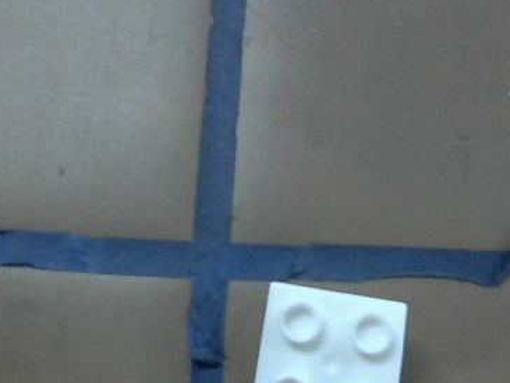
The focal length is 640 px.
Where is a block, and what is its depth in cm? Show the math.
Position in the image: (329, 365)
Opposite edges: (260, 354), (399, 377)
Size in the image = √((399 − 260)² + (377 − 354)²) = 141 px
Physical size ≈ 3.1 cm
Distance from the camera = focal length × physical size ÷ size in the image = 640 × 3.1 ÷ 141 = 14.1 cm
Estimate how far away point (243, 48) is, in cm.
18.8
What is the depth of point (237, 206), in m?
0.178
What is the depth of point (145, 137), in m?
0.182
